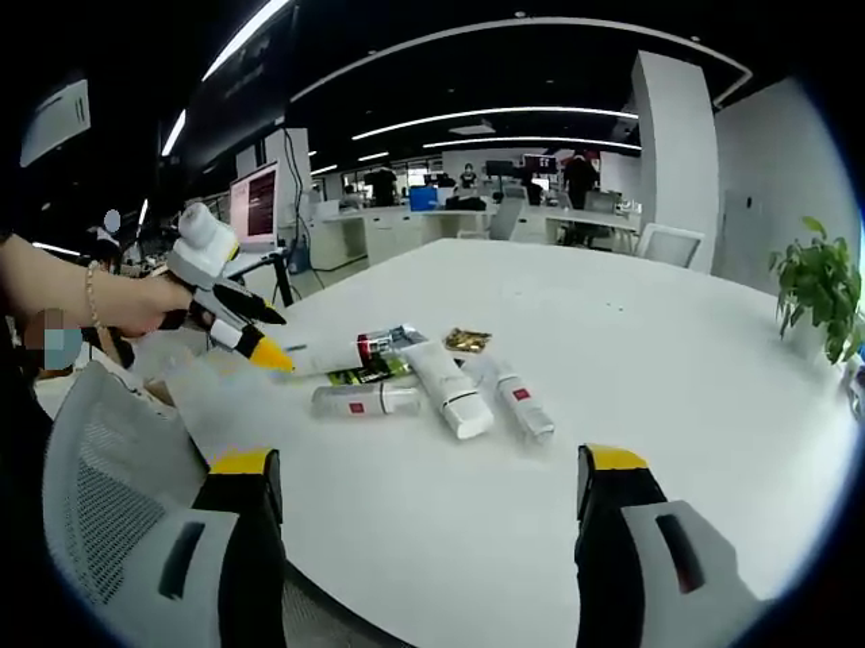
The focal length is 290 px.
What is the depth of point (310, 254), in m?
3.72
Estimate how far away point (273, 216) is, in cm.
62.0
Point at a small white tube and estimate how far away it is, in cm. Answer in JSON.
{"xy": [452, 390], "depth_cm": 29.3}
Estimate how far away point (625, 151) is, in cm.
428.1
